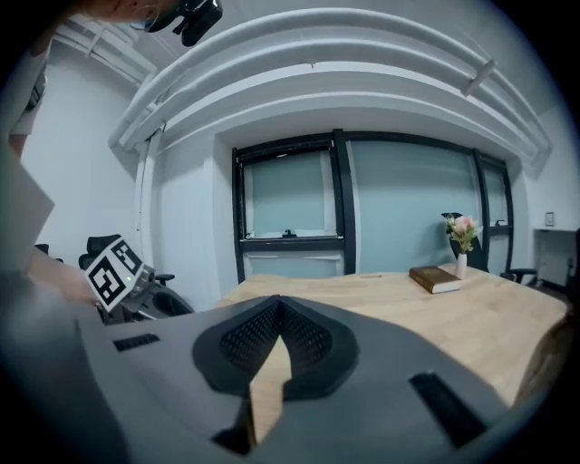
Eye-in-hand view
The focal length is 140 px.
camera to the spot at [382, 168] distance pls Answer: 0.911 m
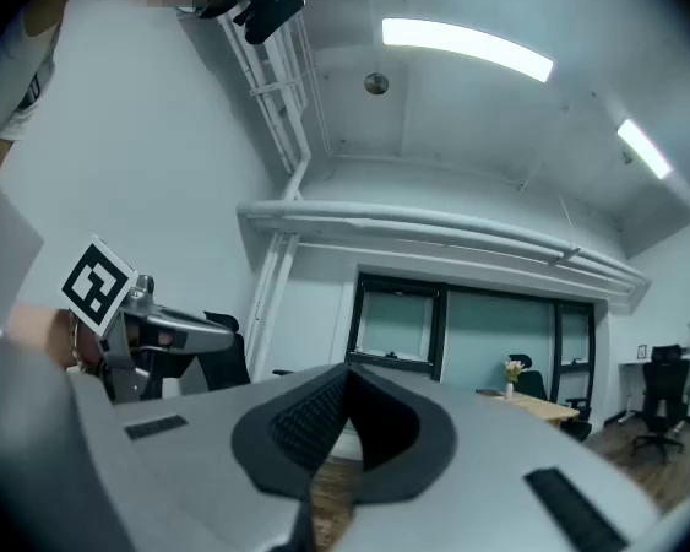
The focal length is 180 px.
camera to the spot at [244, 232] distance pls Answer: 1.650 m
